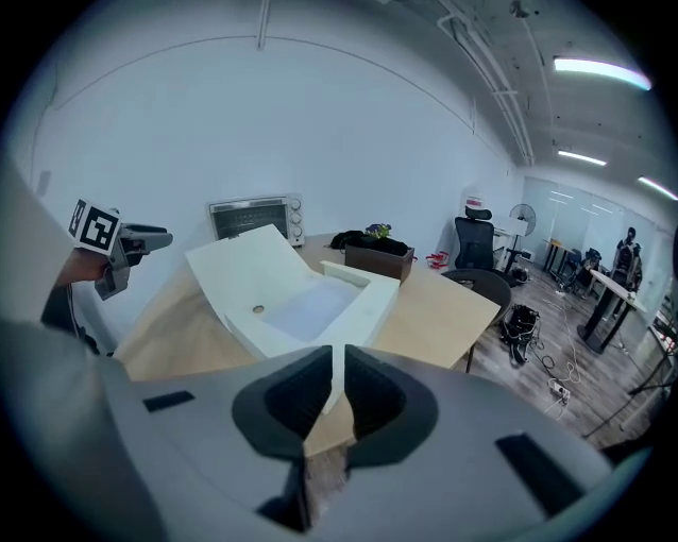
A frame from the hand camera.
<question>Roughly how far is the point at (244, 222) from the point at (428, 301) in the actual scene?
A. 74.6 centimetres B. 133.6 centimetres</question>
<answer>A</answer>
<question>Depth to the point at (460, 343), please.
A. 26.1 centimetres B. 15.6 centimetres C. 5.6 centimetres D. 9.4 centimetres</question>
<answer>A</answer>
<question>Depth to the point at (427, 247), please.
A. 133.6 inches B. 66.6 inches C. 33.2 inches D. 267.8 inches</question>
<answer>B</answer>
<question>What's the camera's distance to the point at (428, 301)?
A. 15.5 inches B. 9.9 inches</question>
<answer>A</answer>
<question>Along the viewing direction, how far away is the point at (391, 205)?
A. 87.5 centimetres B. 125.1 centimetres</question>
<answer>B</answer>
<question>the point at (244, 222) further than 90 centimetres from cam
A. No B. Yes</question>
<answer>A</answer>
